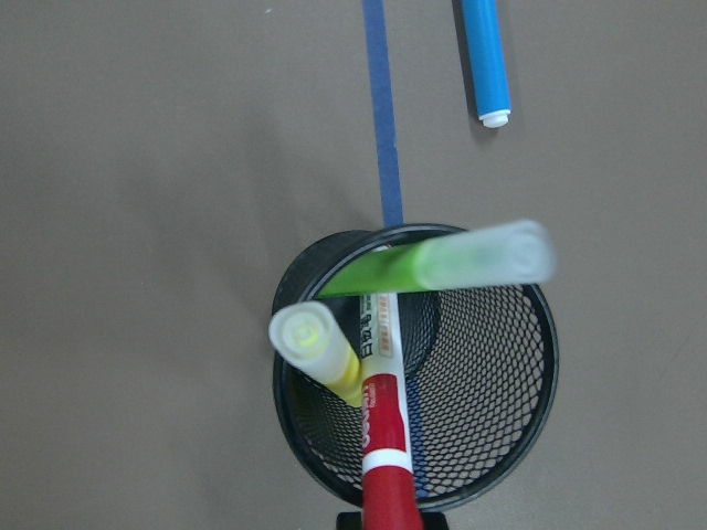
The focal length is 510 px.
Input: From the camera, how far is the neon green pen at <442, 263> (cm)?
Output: 13.7 cm
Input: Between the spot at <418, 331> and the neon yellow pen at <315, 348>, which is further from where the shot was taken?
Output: the spot at <418, 331>
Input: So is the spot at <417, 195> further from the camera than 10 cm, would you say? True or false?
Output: true
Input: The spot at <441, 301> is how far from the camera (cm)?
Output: 24.3 cm
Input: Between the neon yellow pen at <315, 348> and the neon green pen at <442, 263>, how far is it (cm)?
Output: 4.1 cm
